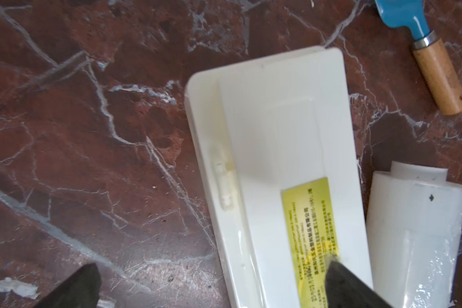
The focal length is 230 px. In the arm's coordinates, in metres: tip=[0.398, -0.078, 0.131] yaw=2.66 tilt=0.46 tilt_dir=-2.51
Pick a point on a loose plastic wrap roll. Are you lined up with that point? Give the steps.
Loose plastic wrap roll: pixel (414, 232)
Going straight down, the gripper lands at: (183, 197)
Offset right in the picture: about 0.191 m
Offset up in the picture: about -0.027 m
Picture right, in the arm's axes = (cos(yaw), sin(yaw)) = (cos(2.66), sin(2.66)) = (-0.886, 0.463)
Picture up, in the arm's axes = (-sin(yaw), cos(yaw)) = (-0.463, -0.886)
Move = offset right * picture right + offset up * picture up = 0.191 * (-0.886, 0.463) + (-0.027) * (-0.463, -0.886) = (-0.157, 0.112) m
New position = tip + move = (0.398, -0.078) + (-0.157, 0.112) = (0.241, 0.034) m
Length of the move = sqrt((-0.157)^2 + 0.112^2) = 0.193 m
Lined up (within 0.02 m)? 0.193 >= 0.02, so no
